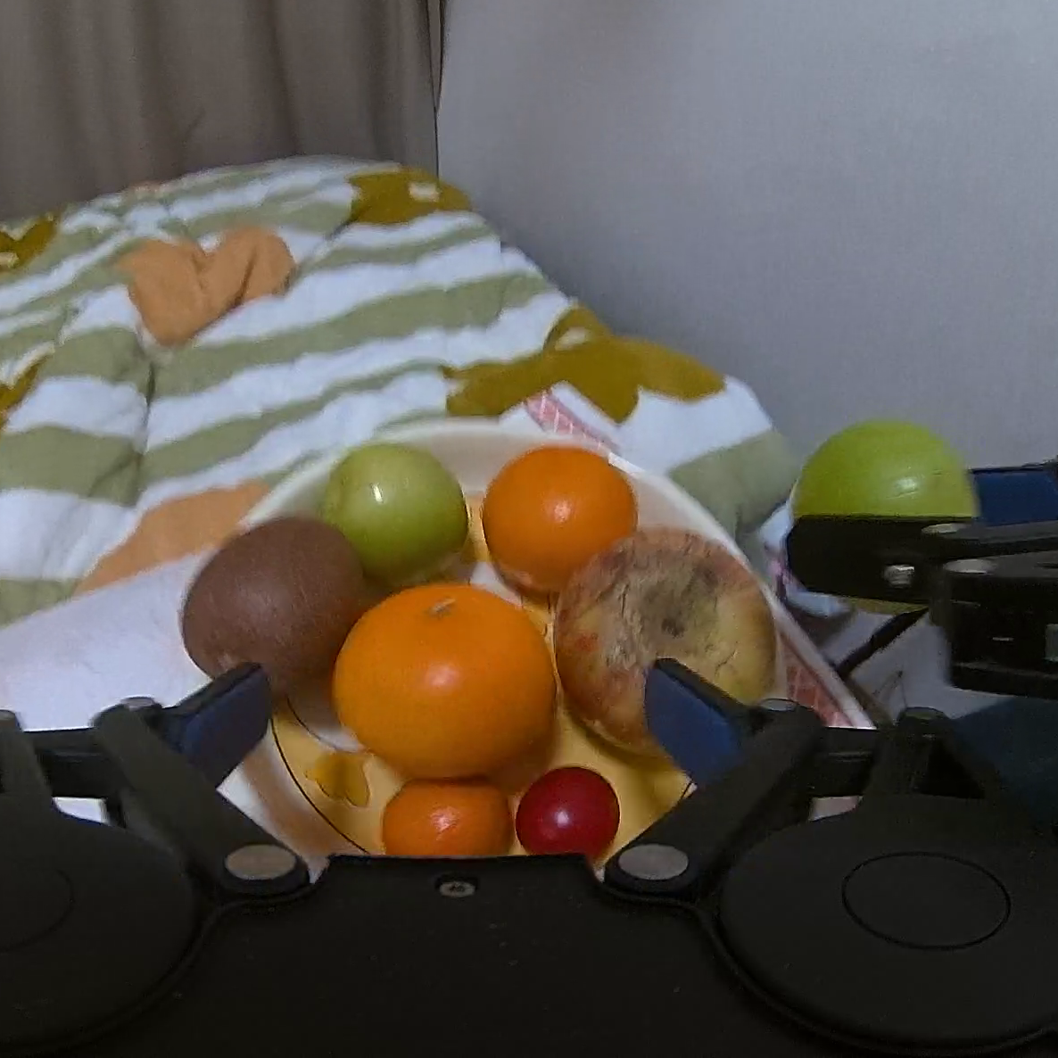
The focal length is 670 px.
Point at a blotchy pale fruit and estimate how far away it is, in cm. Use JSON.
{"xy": [666, 624], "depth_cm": 18.6}
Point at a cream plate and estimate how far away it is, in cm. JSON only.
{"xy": [669, 502], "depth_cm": 26.2}
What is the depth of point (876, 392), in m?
0.592
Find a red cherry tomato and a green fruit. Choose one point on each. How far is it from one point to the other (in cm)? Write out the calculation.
Red cherry tomato: at (566, 810), depth ≈ 17.9 cm
Green fruit: at (395, 508), depth ≈ 22.6 cm
Difference in the image plane ≈ 10.2 cm
Depth difference = 22.6 - 17.9 = 4.7 cm
Straight-line distance = √(difference in the image plane² + depth difference²) = √(10.2² + 4.7²) = 11.2 cm
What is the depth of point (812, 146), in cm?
53.8
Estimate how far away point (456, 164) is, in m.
1.126
